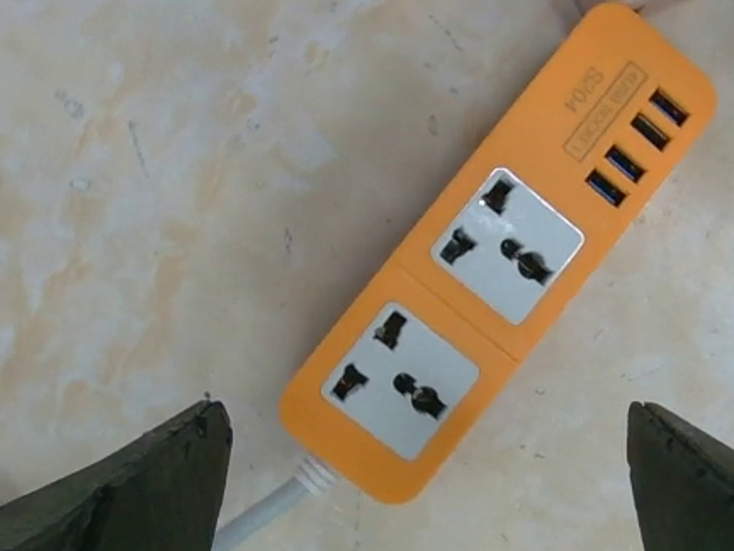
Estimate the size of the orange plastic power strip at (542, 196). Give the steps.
Real size ≈ 15.6 cm
Edges: (332, 465), (665, 41)
Size in pixels = √((665 − 332)² + (465 − 41)²) = 539 px
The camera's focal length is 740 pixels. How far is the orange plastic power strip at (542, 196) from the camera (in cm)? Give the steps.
Depth = focal length × real size ÷ size in pixels = 740 × 15.6 ÷ 539 = 21.4 cm
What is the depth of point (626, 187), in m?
0.214
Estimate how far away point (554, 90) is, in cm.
21.1
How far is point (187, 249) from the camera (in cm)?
23.8
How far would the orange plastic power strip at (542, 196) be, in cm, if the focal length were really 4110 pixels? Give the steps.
Depth = focal length × real size ÷ size in pixels = 4110 × 15.6 ÷ 539 = 119.0 cm
